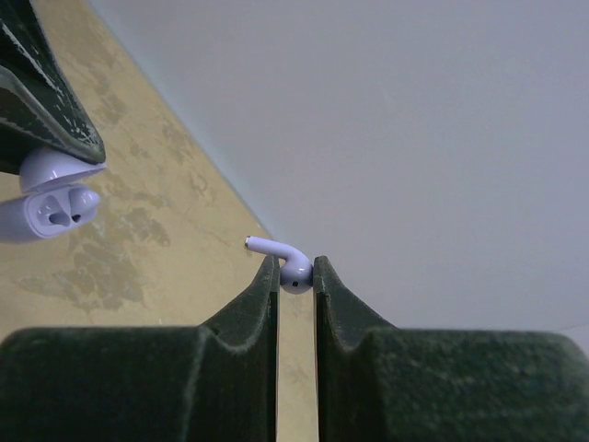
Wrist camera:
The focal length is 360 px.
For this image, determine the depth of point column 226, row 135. Around 59.4 centimeters
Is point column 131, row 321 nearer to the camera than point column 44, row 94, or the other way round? Point column 44, row 94
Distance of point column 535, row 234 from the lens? Around 57.5 centimeters
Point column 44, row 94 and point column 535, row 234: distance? Around 64.9 centimeters
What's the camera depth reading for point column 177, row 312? Around 41.8 centimeters
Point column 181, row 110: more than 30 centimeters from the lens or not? Yes
